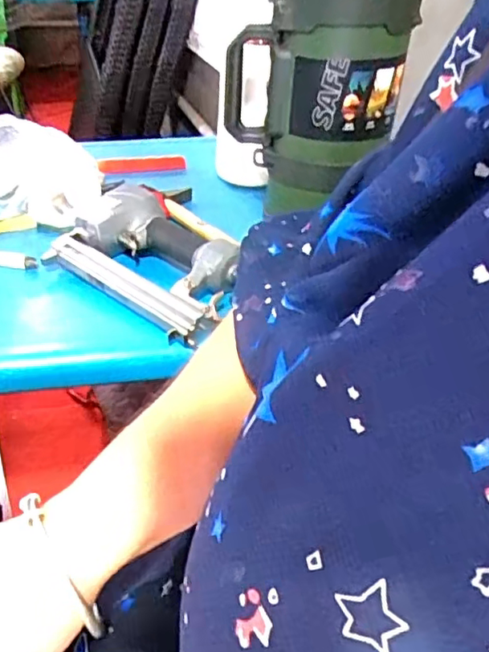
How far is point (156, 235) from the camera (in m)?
0.579
